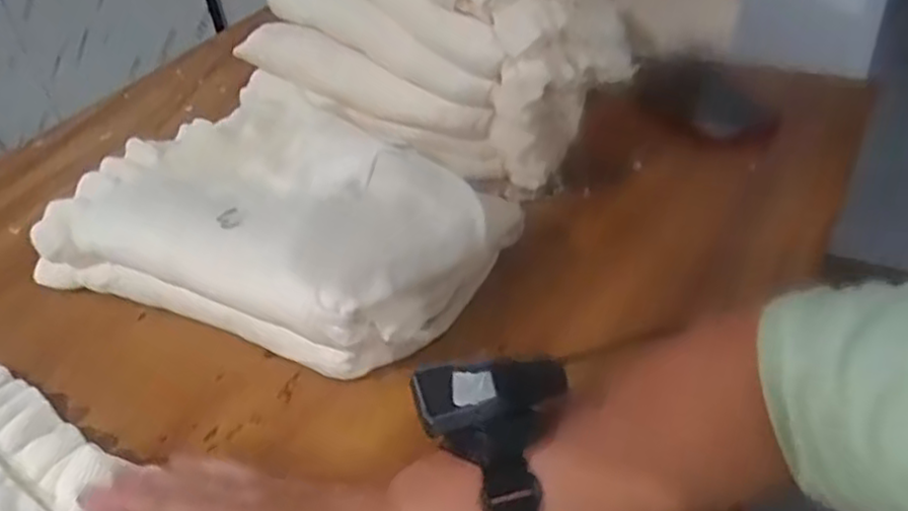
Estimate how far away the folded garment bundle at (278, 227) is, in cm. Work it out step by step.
Edges: (101, 161), (482, 282)
True span ≈ 30.4 cm
Span in the image = √((482 - 101)² + (282 - 161)²) = 400 px
Focal length ≈ 720 px
Depth = focal length × true span / span in the image = 720 × 30.4 / 400 = 54.7 cm
